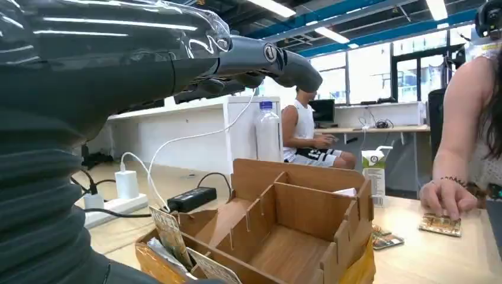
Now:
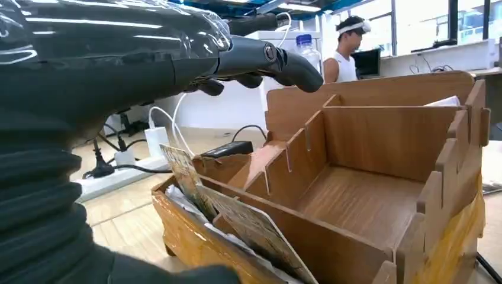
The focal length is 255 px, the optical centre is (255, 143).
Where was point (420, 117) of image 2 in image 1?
[332, 200]
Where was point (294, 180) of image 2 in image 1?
[251, 238]
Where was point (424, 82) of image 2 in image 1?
[337, 175]
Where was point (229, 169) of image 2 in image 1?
[199, 223]
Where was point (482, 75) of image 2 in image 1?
[414, 130]
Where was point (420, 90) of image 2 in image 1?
[336, 179]
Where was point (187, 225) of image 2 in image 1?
[169, 274]
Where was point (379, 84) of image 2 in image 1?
[312, 170]
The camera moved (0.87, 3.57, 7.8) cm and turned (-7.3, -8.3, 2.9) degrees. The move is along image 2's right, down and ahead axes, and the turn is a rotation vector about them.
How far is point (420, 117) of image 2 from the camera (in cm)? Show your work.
In image 1: (332, 200)
Lens distortion: small
Corrected for the turn = (332, 200) rotated by (7.3, 8.3, -2.9) degrees = (375, 164)
Parallax in y = 164 - 117 = 47 px
Pixels from centre = 164 - 143 = 21 px
Depth = (focal length · move down - pixels from centre · move ahead) / parallax = (255 · 3.57 - 21 · 7.8) / 47 = (910.35 - 163.8) / 47 = 746.55 / 47 = 15.9 cm
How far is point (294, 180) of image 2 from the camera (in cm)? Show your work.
In image 1: (251, 238)
Lens distortion: small
Corrected for the turn = (251, 238) rotated by (7.3, 8.3, -2.9) degrees = (291, 202)
Parallax in y = 202 - 180 = 22 px
Pixels from centre = 202 - 143 = 59 px
Depth = (focal length · move down - pixels from centre · move ahead) / parallax = (255 · 3.57 - 59 · 7.8) / 22 = (910.35 - 460.2) / 22 = 450.15 / 22 = 20.5 cm
